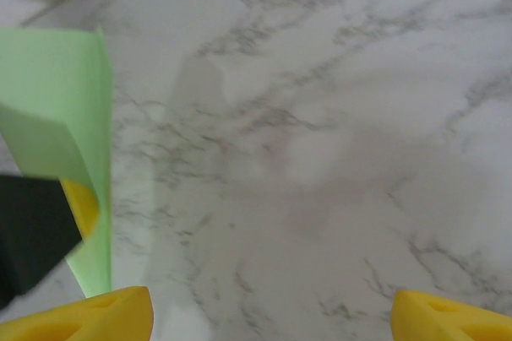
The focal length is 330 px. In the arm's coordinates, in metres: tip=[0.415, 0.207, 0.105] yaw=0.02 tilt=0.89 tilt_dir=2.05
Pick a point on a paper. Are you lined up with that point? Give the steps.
Paper: at (55, 72)
Spot straight below the gripper: (356, 302)
Offset right in the picture ~ -0.141 m
Offset up in the picture ~ 0.124 m
Picture right, in the arm's axes = (cos(yaw), sin(yaw)) = (cos(0.02), sin(0.02)) = (1.000, 0.020)
Picture up, in the arm's axes = (-sin(yaw), cos(yaw)) = (-0.020, 1.000)
Move = offset right * picture right + offset up * picture up = -0.141 * (1.000, 0.020) + 0.124 * (-0.020, 1.000) = (-0.143, 0.121) m
Goal = tip + move = (0.415, 0.207) + (-0.143, 0.121) = (0.272, 0.328) m
Length of the move = sqrt((-0.143)**2 + 0.121**2) = 0.187 m
Lined up (within 0.02 m)? 0.187 >= 0.02, so no
